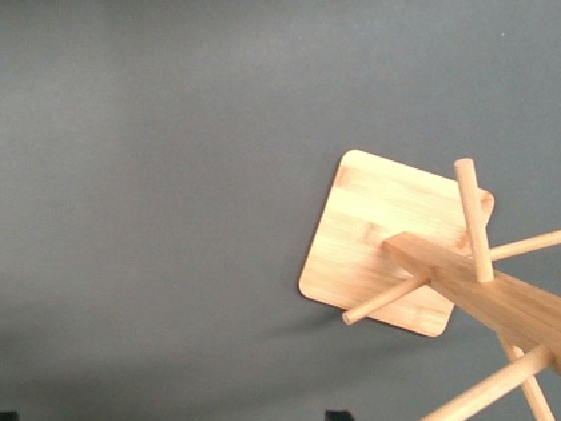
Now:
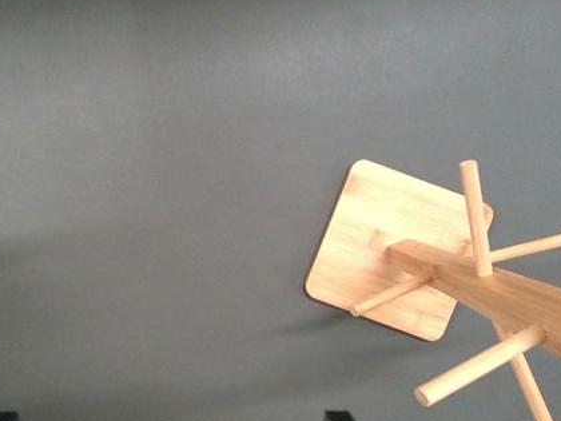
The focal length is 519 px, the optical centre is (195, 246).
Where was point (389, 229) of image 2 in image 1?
[384, 222]
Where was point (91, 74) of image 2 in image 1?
[62, 70]
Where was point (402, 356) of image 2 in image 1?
[402, 352]
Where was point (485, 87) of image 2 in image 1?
[482, 66]
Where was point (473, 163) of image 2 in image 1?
[469, 162]
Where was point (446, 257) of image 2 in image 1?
[445, 256]
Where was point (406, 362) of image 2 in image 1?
[407, 359]
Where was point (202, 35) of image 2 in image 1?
[177, 23]
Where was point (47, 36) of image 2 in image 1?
[13, 32]
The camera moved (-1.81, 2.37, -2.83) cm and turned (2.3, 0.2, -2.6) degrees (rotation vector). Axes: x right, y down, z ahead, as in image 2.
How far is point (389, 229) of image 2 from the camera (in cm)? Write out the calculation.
Match in image 1: (384, 222)
Lens distortion: small
Without the rotation = (384, 222) rotated by (-2.3, -0.2, 2.6) degrees = (382, 251)
Shift in y = 251 - 229 = 22 px
Pixels from centre = 251 - 246 = 5 px
Depth = (focal length × move down - pixels from centre × move ahead) / shift = (519 × 2.37 - 5 × (-2.83)) / 22 = (1230.03 - (-14.15)) / 22 = 1244.18 / 22 = 56.6 cm
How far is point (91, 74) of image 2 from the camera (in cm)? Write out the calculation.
Match in image 1: (62, 70)
Lens distortion: small
Without the rotation = (62, 70) rotated by (-2.3, -0.2, 2.6) degrees = (69, 87)
Shift in x = 69 - 91 = -22 px
Pixels from centre = 69 - 195 = -126 px
Depth = (focal length × move right - pixels from centre × move ahead) / shift = (519 × (-1.81) - (-126) × (-2.83)) / (-22) = (-939.39 - 356.58) / (-22) = -1295.97 / (-22) = 58.9 cm
